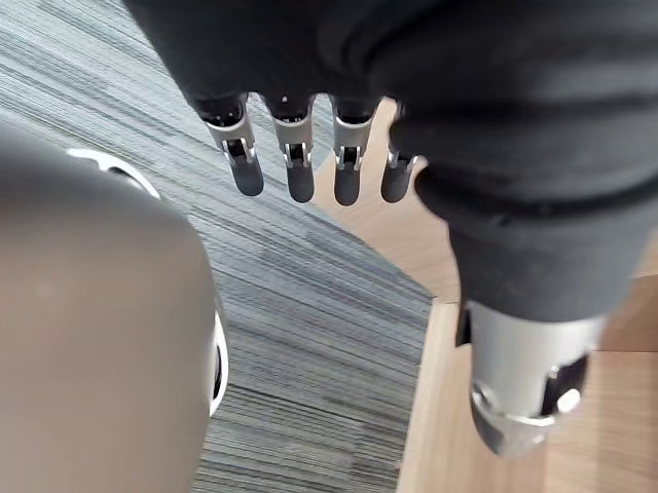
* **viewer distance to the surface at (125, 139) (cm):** 57.6
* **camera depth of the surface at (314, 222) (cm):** 69.7
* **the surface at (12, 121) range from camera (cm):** 50.6
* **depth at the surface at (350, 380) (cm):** 64.7
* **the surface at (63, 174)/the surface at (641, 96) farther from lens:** surface at (63, 174)
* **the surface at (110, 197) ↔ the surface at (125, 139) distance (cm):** 60.1
